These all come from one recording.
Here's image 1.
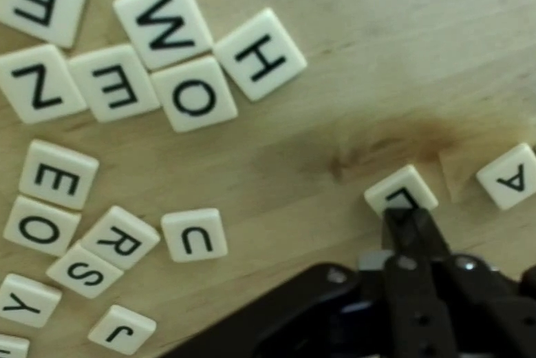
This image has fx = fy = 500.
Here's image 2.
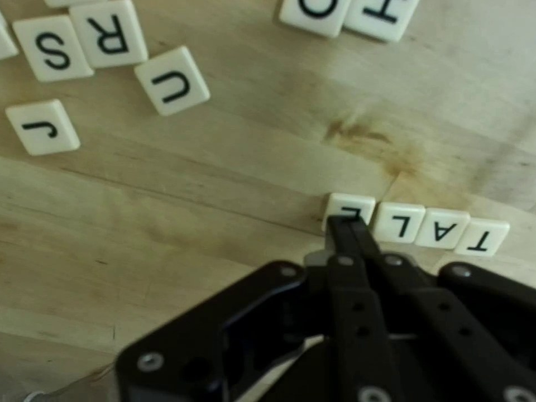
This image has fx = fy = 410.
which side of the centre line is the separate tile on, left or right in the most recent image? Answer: Left
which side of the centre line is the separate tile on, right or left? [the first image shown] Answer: Left
